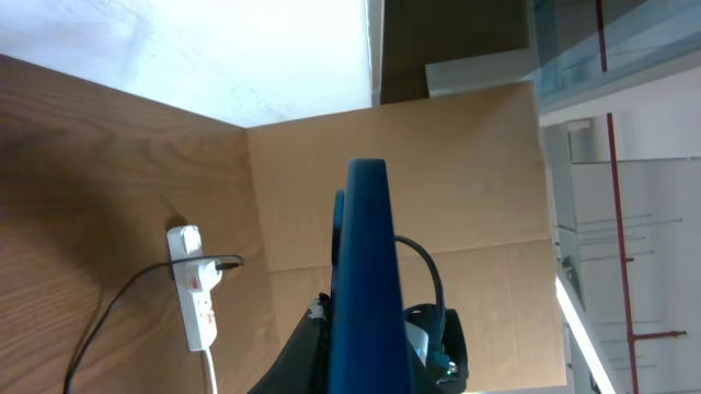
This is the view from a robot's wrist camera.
Q1. Give me the depth of the surface at (594, 112).
A: 27.49 metres B: 2.79 metres C: 5.98 metres D: 12.82 metres
A1. B

Q2. Give me the depth of the surface at (601, 109).
A: 4.51 metres B: 2.61 metres
A2. B

Q3. Give me the depth of the surface at (600, 284).
A: 1.59 metres B: 3.03 metres
A3. B

Q4. Give me the depth of the surface at (301, 197).
A: 0.47 metres B: 0.98 metres
A4. B

